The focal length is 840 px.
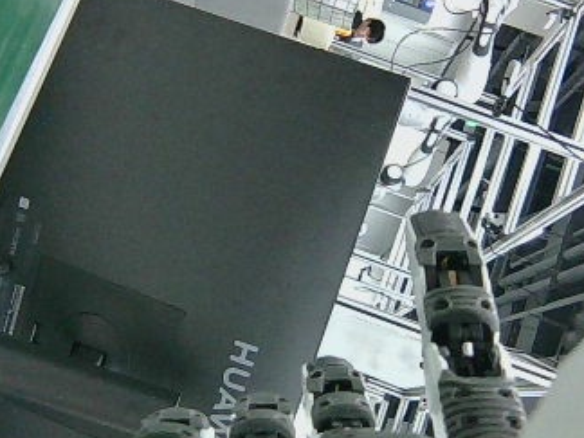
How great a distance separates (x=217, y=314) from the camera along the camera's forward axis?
1.786ft

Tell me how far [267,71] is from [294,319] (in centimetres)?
16.3

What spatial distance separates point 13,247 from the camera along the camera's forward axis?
1.858 ft

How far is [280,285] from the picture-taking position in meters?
0.539

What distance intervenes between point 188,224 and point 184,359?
89 millimetres

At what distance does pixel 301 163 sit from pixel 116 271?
14.3cm

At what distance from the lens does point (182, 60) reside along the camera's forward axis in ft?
1.833

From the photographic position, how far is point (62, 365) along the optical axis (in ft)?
1.629

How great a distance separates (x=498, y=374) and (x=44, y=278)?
17.34 inches

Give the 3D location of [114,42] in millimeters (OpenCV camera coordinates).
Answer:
(-120, -119, 565)

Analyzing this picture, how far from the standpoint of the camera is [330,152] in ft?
1.765

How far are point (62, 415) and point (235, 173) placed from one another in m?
0.203

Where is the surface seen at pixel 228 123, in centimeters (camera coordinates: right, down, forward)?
(-4.2, -6.3, 54.9)

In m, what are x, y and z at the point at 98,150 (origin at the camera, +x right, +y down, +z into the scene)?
(-0.130, -0.046, 0.560)

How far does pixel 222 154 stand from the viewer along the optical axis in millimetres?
548

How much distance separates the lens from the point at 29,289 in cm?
56.6

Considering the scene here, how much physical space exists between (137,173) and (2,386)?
0.160 m

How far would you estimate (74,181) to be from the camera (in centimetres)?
56.2
